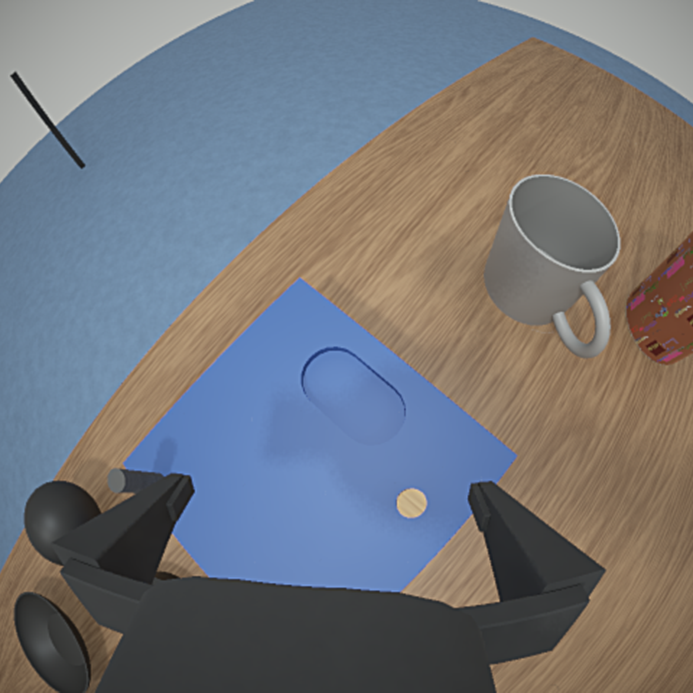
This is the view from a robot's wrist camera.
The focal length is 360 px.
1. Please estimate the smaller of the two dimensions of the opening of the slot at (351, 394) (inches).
1.4
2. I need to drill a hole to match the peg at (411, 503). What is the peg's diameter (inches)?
0.6
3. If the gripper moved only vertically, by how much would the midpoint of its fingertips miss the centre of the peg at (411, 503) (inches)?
1.3
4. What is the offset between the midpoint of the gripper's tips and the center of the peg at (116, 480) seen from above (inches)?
4.3
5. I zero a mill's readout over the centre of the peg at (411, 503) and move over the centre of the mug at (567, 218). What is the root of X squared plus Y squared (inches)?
7.3
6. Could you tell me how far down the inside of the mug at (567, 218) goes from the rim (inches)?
3.0
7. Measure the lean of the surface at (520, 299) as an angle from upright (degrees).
2
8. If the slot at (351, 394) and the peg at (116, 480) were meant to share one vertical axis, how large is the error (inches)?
4.9
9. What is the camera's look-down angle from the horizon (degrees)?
69
